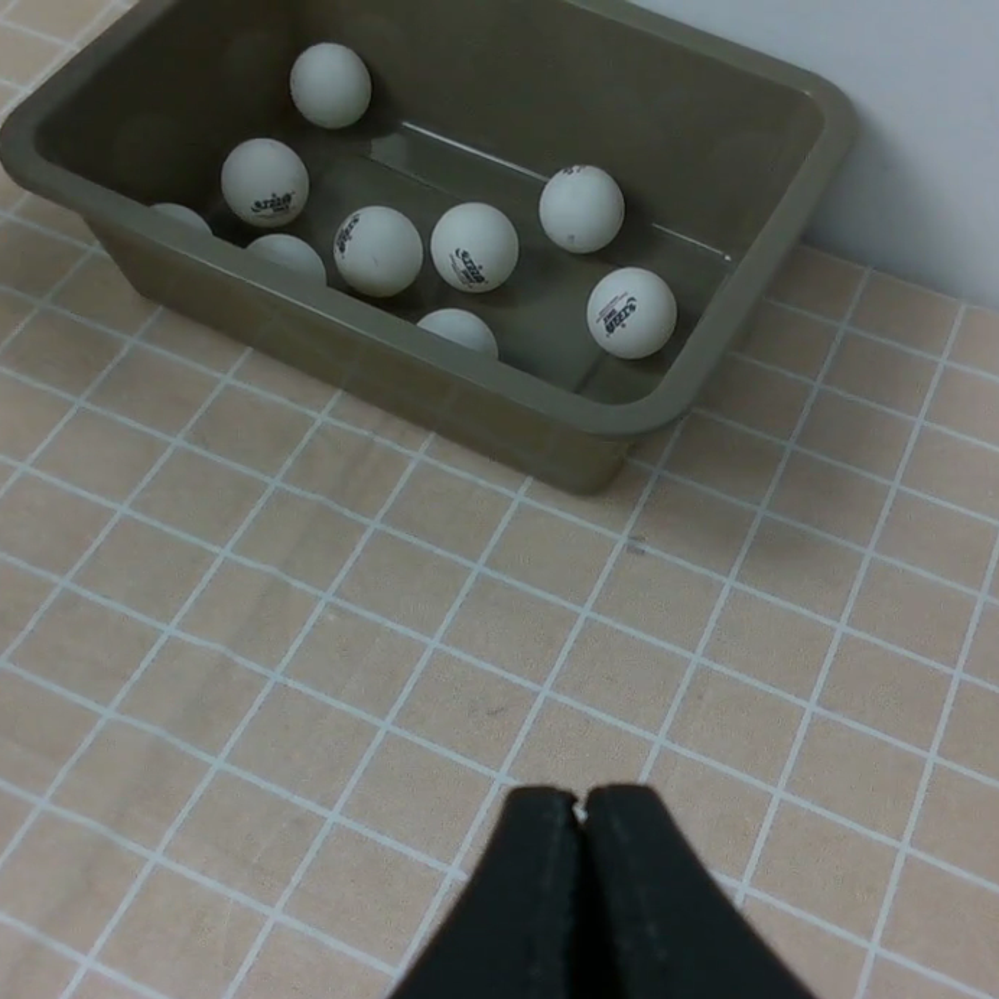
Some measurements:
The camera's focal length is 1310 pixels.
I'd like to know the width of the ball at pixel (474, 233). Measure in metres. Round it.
Around 0.04 m, I'd say.

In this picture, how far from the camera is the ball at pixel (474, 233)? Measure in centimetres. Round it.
That's 58 cm.

